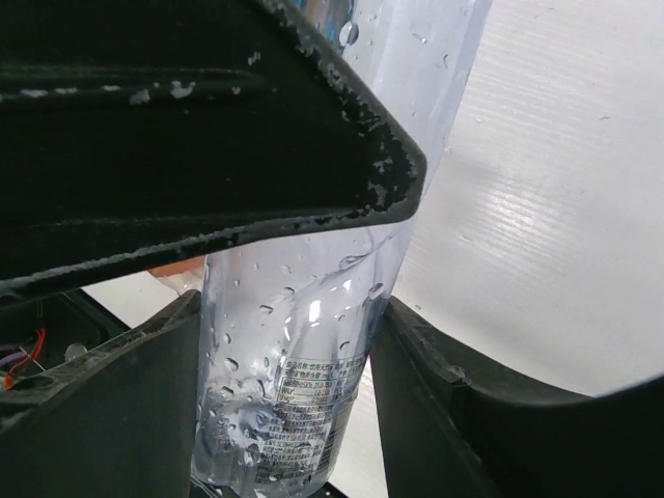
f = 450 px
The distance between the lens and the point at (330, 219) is 7.9 cm.
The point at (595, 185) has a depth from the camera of 28.4 cm.
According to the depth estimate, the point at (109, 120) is 5.9 cm from the camera.
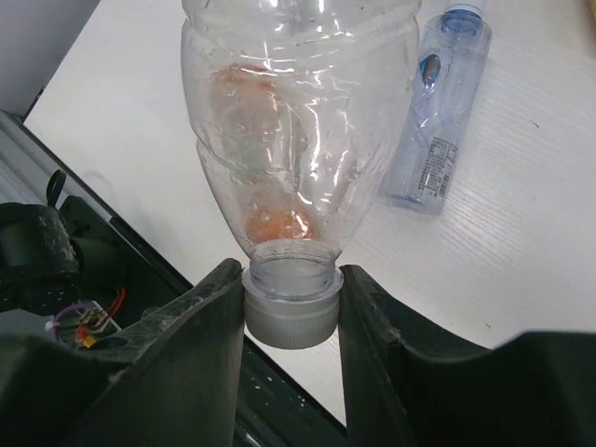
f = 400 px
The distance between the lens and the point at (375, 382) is 7.5 cm.
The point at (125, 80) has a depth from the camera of 47.1 cm.
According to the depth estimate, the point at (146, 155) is 44.9 cm from the camera.
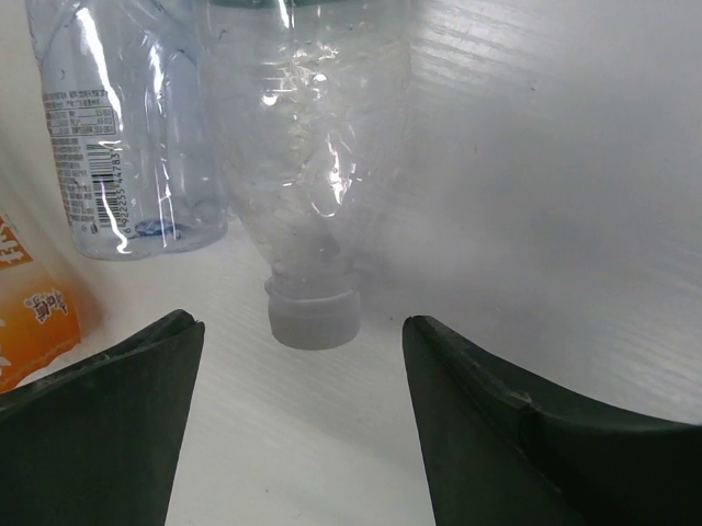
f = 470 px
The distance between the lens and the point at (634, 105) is 15.3 cm.
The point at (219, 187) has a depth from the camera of 17.9 cm.
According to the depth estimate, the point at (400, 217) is 17.7 cm from the camera.
